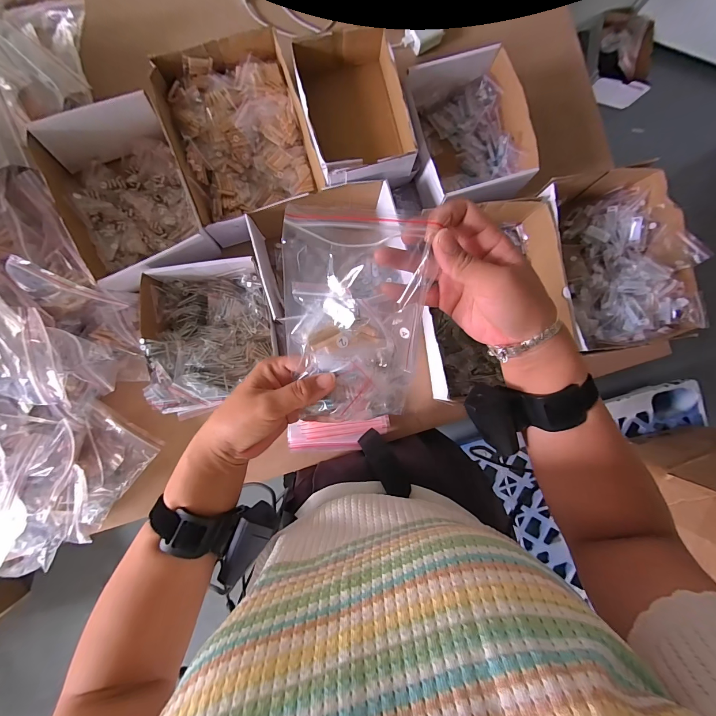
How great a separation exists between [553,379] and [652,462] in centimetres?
106.1

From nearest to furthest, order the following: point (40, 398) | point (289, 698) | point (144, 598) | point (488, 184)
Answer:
point (289, 698)
point (144, 598)
point (40, 398)
point (488, 184)

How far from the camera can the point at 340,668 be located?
16.0 cm

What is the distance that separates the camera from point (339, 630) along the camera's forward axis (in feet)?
0.577

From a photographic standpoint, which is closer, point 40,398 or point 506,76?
point 40,398

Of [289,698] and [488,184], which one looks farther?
[488,184]

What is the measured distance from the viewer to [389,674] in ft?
0.508

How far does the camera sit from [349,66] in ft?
1.739

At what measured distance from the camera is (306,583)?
0.692 ft

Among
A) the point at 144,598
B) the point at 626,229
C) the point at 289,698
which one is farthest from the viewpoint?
the point at 626,229

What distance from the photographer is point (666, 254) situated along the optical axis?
540mm

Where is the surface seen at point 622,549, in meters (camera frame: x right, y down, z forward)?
(0.212, 0.153, 0.259)

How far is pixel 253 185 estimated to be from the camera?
0.577 metres

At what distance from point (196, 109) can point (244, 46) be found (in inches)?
4.83

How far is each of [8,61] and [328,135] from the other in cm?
47.5

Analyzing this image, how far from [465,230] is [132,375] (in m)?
0.574

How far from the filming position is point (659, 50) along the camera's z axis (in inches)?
61.27

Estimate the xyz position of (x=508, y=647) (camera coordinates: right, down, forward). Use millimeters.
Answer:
(70, 135, 151)

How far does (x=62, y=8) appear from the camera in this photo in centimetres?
50.1

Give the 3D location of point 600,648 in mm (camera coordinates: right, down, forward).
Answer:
(111, 133, 148)

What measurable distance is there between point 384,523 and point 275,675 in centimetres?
12.1

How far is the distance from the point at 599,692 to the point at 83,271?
67.1 cm

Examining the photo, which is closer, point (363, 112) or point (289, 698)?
point (289, 698)
